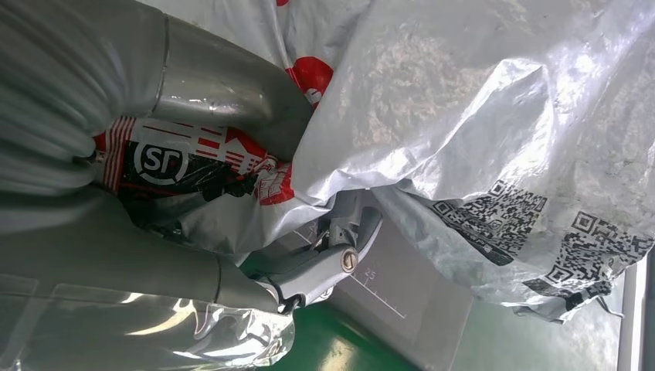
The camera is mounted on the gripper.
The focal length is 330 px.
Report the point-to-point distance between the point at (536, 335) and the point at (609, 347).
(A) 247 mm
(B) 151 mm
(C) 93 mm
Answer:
B
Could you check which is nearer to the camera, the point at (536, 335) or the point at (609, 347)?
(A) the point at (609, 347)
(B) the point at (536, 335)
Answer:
B
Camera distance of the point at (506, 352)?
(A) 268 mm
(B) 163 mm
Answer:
A
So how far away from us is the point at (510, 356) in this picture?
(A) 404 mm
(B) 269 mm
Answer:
B
